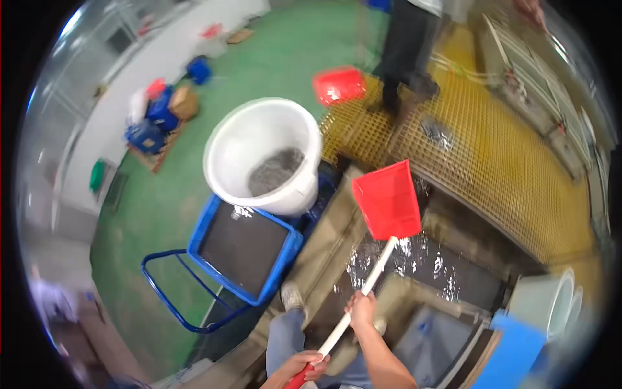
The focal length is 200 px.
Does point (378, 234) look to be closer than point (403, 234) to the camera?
No

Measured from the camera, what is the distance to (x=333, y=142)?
5.130 feet

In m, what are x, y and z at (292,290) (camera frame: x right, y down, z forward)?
(-0.165, 0.554, 1.066)

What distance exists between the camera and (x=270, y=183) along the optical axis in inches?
48.09

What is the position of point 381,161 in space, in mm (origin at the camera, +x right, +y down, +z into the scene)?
(399, -224, 1248)

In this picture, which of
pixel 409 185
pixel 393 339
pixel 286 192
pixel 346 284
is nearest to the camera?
pixel 409 185

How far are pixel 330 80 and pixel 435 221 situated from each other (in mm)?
1246

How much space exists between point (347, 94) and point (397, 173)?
68.1 centimetres

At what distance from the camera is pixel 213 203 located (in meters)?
1.135

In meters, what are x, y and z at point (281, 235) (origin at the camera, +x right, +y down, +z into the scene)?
(-0.303, 0.309, 1.514)

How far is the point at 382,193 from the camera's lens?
778 millimetres

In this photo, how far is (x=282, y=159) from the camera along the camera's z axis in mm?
1298

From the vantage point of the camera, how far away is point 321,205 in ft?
4.628

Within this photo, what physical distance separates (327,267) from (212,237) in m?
0.766

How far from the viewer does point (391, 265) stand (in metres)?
1.328

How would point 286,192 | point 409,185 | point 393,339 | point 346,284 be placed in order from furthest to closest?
point 346,284, point 393,339, point 286,192, point 409,185

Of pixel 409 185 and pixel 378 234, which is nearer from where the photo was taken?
pixel 409 185

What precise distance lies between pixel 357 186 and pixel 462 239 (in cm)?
124.8

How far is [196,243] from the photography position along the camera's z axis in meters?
1.078

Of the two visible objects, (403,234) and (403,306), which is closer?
(403,234)

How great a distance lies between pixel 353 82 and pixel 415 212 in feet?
2.684

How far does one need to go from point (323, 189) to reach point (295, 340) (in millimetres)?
1067

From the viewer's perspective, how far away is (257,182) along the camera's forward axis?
1.189 meters
